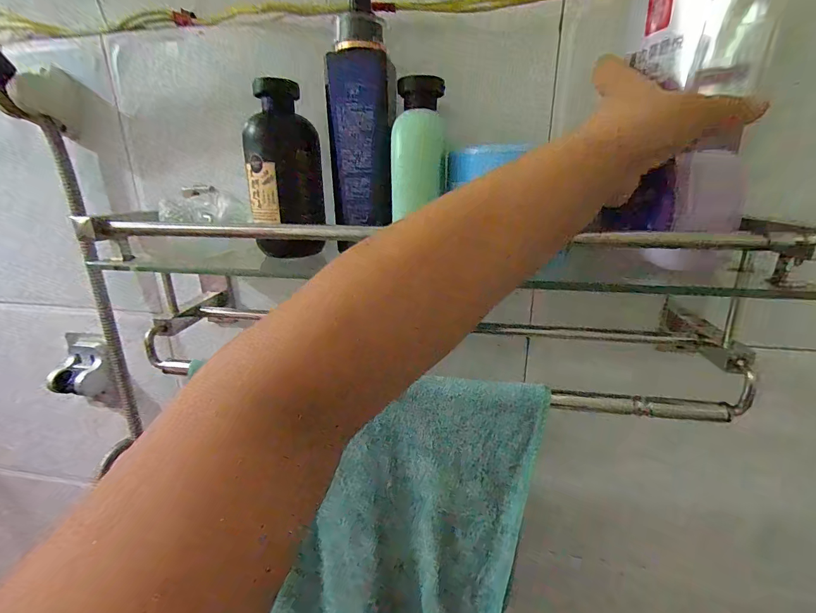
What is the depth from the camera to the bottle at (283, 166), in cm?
32.6
